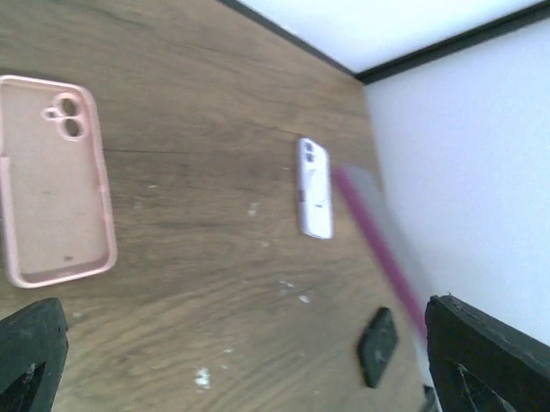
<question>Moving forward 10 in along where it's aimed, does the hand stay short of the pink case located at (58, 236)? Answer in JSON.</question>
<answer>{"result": false}</answer>
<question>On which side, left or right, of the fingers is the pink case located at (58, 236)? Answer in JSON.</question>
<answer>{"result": "left"}</answer>
